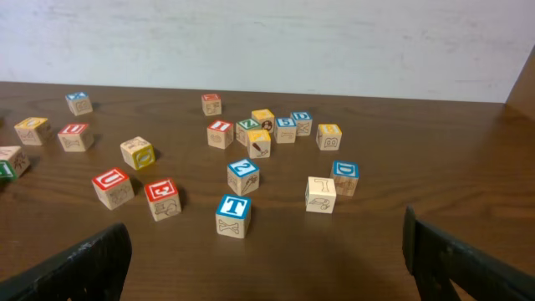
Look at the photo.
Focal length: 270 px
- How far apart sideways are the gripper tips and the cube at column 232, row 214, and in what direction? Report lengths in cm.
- 3.3 cm to the left.
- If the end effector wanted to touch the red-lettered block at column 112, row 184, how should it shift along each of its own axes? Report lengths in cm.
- 16.9 cm to the left, then 8.7 cm down, then 18.1 cm forward.
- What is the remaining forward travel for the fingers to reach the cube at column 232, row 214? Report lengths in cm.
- About 14.6 cm.
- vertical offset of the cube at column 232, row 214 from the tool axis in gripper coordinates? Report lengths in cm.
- 9.9 cm down.
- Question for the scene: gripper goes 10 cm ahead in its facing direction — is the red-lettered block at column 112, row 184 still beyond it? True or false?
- True
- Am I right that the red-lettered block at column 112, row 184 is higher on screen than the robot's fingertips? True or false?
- True.
